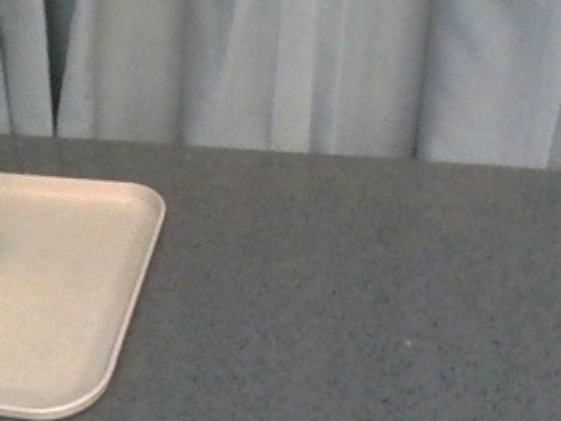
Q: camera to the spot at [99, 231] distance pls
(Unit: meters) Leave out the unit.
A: 0.535
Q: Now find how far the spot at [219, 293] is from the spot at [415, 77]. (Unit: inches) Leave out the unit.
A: 9.8
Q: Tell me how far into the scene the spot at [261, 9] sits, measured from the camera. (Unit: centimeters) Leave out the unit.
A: 56.8
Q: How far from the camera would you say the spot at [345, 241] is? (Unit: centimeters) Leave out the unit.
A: 54.0
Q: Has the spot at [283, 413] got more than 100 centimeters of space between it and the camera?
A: No
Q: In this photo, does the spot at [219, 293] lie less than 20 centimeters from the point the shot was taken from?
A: No
